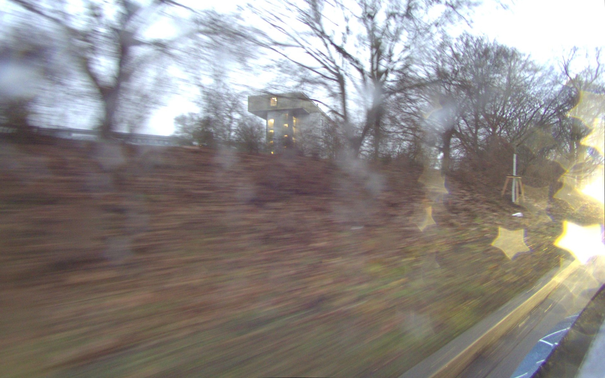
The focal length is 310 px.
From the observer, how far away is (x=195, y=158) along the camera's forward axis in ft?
24.5

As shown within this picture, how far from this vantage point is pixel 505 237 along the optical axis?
7690 millimetres

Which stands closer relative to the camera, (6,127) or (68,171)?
(68,171)

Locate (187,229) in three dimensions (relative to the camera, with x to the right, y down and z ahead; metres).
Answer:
(-1.75, 0.67, 4.92)

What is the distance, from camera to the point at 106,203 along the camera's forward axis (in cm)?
468

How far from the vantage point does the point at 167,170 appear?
642 centimetres

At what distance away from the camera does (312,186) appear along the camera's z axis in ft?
25.6

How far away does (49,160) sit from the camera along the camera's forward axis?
17.7 feet

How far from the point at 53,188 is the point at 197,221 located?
2.19 m

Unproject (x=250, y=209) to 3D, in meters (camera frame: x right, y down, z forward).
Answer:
(-0.95, 0.45, 6.11)

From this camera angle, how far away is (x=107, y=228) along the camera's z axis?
171 inches

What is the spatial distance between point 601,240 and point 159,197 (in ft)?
35.9

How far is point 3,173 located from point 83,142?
174 cm

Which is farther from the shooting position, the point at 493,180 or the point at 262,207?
the point at 493,180

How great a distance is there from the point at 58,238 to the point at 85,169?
207 cm

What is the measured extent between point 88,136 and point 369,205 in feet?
21.5

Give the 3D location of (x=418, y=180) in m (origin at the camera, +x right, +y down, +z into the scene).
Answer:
(4.36, -0.19, 11.31)

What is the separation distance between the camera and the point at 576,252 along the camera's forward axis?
6.57 metres

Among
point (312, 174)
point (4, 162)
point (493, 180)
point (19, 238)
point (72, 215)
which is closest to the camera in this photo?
point (19, 238)

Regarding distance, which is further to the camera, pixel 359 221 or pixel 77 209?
pixel 359 221

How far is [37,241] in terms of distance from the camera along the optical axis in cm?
359

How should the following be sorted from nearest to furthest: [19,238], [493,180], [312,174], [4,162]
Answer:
[19,238] < [4,162] < [312,174] < [493,180]

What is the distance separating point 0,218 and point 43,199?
0.72 meters
